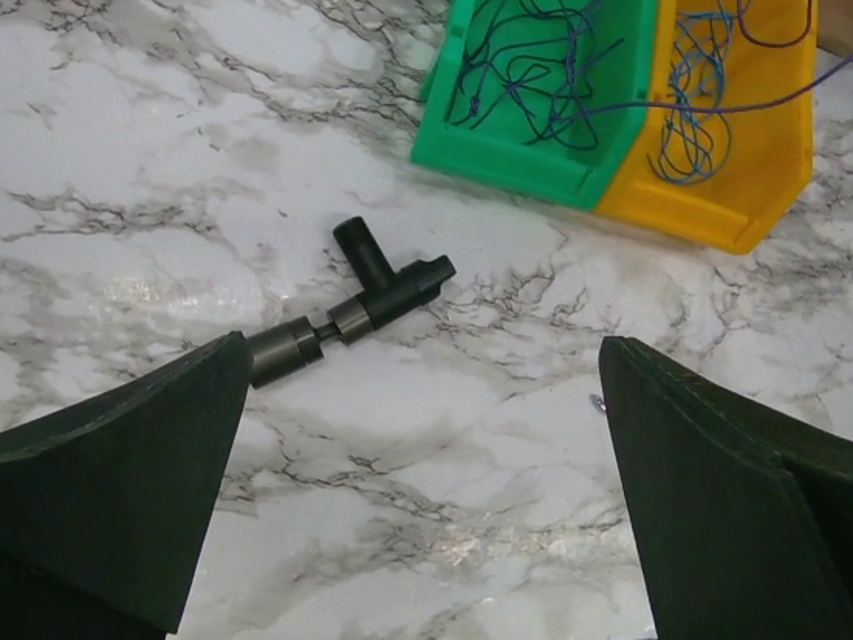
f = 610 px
How far must the jaws travel forward to reach the level of the yellow bin at 726,213? 20.3 centimeters.
Could you tell me how far to the left or right the yellow bin at 726,213 is from the fingers? Right: 18.4 centimeters.
